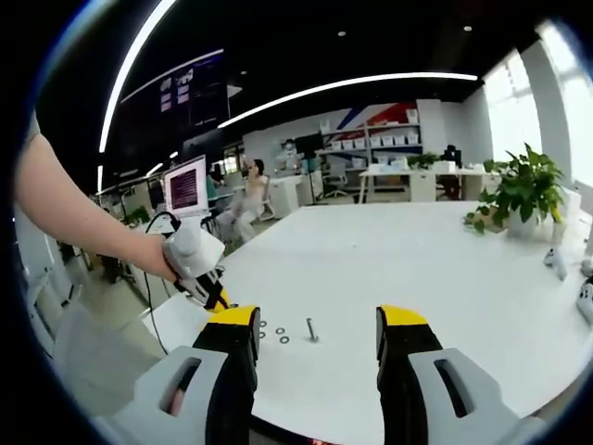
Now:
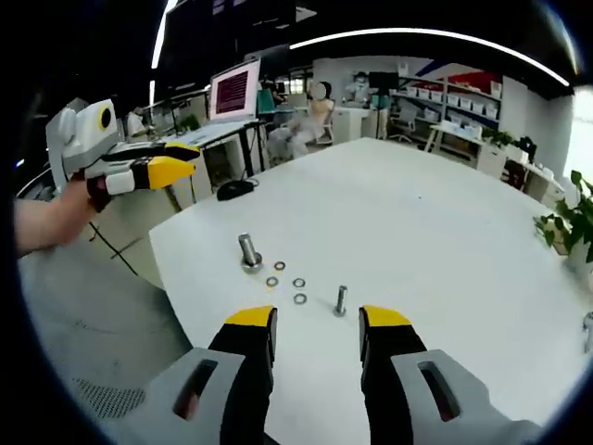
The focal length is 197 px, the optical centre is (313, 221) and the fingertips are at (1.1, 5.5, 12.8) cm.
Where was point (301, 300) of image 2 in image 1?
[285, 340]
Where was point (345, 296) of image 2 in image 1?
[312, 325]
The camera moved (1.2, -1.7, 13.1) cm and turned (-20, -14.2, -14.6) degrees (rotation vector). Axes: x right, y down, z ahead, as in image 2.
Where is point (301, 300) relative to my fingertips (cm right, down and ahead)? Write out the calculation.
Same point in image 1: (285, 340)
Lens distortion: too large to triangulate
Estimated depth ≈ 26.1 cm
Right of the camera ≈ -1.7 cm
Down from the camera ≈ 11.1 cm
From the fingertips = (right, down, depth) - fingertips = (-1.7, 11.1, 26.1) - (1.1, 5.5, 12.8) = (-2.8, 5.6, 13.3) cm
Would the fingertips close on that exact spot? no
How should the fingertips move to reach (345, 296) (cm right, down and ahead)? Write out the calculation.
Same point in image 1: (312, 325)
Lens distortion: too large to triangulate
Estimated depth ≈ 21.4 cm
Right of the camera ≈ 3.7 cm
Down from the camera ≈ 8.6 cm
From the fingertips = (right, down, depth) - fingertips = (3.7, 8.6, 21.4) - (1.1, 5.5, 12.8) = (2.6, 3.1, 8.6) cm
Would the fingertips close on that exact spot? no
